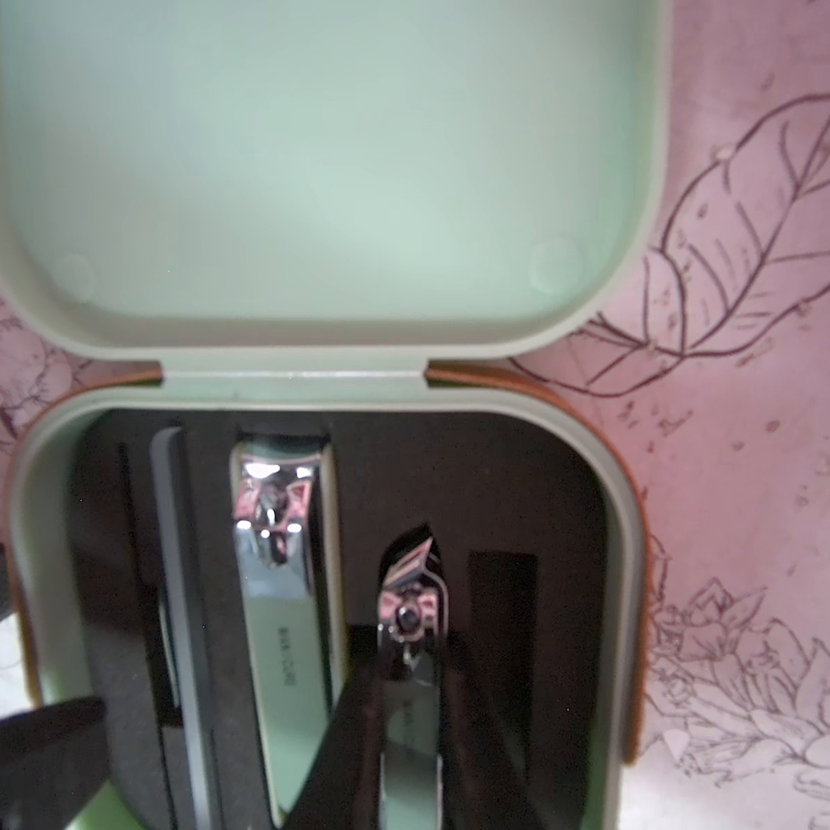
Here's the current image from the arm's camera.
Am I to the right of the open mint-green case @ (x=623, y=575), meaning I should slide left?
nope

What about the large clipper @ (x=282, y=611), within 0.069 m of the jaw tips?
yep

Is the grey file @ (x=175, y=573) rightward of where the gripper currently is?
nope

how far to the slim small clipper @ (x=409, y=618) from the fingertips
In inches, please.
0.8

